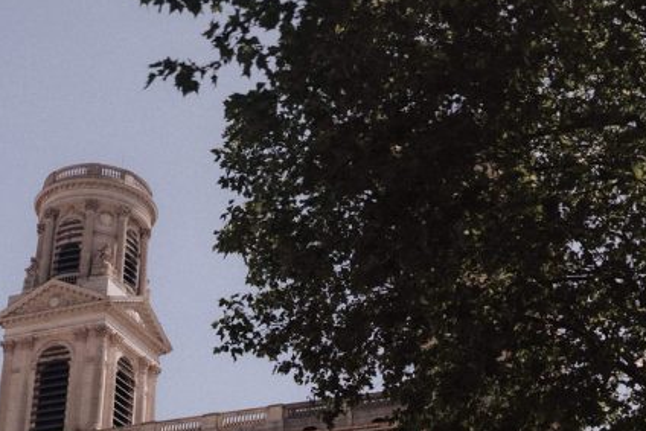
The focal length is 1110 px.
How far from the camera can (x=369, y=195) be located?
43.5 feet

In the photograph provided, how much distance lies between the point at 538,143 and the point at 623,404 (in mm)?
3406

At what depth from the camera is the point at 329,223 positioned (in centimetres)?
1306

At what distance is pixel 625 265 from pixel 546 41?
2.86 metres

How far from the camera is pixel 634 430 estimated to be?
13.3 metres

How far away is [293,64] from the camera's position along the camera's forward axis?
12.6 meters

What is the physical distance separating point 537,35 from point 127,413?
33587mm

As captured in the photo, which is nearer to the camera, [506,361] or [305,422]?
[506,361]

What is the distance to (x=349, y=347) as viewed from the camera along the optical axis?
46.5ft

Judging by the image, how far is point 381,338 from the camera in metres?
14.4

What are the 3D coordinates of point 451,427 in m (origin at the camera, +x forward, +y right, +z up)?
(14.32, 1.64, -2.71)

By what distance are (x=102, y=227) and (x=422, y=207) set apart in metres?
35.1

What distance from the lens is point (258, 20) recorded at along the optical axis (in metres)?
12.6

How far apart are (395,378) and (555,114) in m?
3.94

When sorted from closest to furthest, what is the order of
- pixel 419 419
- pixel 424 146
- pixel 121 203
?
pixel 424 146, pixel 419 419, pixel 121 203

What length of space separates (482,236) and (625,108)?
2723 mm

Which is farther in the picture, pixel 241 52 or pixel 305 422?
pixel 305 422

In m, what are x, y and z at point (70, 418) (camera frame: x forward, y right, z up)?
(40.85, -9.44, -7.59)

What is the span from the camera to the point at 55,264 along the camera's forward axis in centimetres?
4542

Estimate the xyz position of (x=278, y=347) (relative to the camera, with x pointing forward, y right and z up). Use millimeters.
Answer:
(15048, -608, -1799)

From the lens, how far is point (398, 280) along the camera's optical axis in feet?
42.4

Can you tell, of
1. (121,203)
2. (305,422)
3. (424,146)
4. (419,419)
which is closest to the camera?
(424,146)
